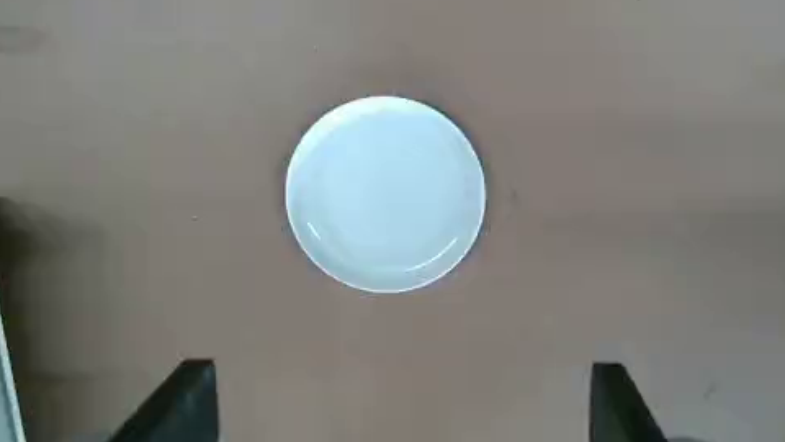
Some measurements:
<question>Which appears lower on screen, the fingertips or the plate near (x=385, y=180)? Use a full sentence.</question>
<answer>In the photo, the fingertips appear lower than the plate near (x=385, y=180).</answer>
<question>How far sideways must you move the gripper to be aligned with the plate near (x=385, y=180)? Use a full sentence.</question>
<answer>The arm's lateral step to align the jaws with the plate near (x=385, y=180) is 0.051 m to the left.</answer>
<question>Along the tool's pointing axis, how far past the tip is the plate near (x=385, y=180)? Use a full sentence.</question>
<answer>Counting only the direction the gripper points, the plate near (x=385, y=180) is ahead of the jaw tips by 0.438 m.</answer>
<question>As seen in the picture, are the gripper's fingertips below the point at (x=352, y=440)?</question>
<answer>No.</answer>
